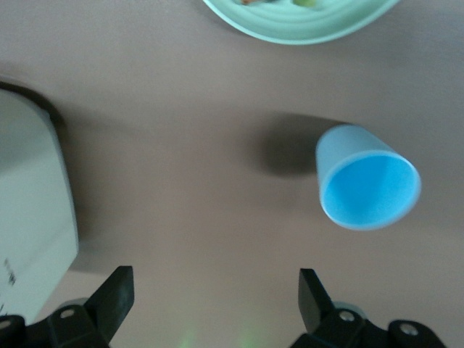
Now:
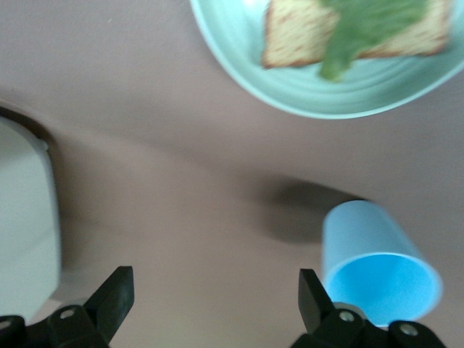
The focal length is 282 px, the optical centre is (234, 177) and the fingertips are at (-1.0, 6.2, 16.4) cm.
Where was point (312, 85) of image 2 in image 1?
[289, 17]
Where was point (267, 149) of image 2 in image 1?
[255, 88]
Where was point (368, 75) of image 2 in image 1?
[337, 0]
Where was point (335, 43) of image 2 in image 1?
out of view
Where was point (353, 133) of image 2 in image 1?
[332, 59]
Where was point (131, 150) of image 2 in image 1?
[130, 108]
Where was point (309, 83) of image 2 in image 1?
[287, 15]
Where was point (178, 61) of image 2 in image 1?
[164, 10]
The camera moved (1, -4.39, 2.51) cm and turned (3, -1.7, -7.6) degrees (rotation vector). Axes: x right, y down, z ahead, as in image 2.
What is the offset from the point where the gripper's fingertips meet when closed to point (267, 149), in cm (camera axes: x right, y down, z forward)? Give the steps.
Same point in image 1: (255, 88)
Lens distortion: small
Corrected for the turn = (255, 88) rotated by (-3, 1.7, 7.6) degrees = (274, 108)
Disparity in y = 108 - 149 = -41 px
Pixels from centre = 108 - 177 = -69 px
Depth = (focal length * move down - pixels from centre * move ahead) / disparity = (282 * (-4.39) - (-69) * 2.51) / (-41) = (-1237.98 - (-173.19)) / (-41) = -1064.79 / (-41) = 26.0 cm
Right of the camera = (x - centre x) * depth / focal length = (267 - 234) * 26.0 / 282 = 3.0 cm
Down from the camera = (y - centre y) * depth / focal length = (149 - 177) * 26.0 / 282 = -2.6 cm
From the fingertips = (right, down, depth) - fingertips = (3.0, -2.6, 26.0) - (-1.0, 6.2, 16.4) = (4.0, -8.8, 9.6) cm
Is that point where the fingertips would close? no
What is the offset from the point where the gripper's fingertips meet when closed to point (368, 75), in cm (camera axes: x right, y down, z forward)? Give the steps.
Same point in image 1: (337, 0)
Lens distortion: small
Corrected for the turn = (337, 0) rotated by (-3, 1.7, 7.6) degrees = (365, 33)
Disparity in y = 33 - 75 = -42 px
Pixels from centre = 33 - 177 = -144 px
Depth = (focal length * move down - pixels from centre * move ahead) / disparity = (282 * (-4.39) - (-144) * 2.51) / (-42) = (-1237.98 - (-361.44)) / (-42) = -876.54 / (-42) = 20.9 cm
Right of the camera: about 10.1 cm
Down from the camera: about -7.7 cm
From the fingertips = (right, down, depth) - fingertips = (10.1, -7.7, 20.9) - (-1.0, 6.2, 16.4) = (11.1, -13.9, 4.5) cm
Is that point where the fingertips would close? no
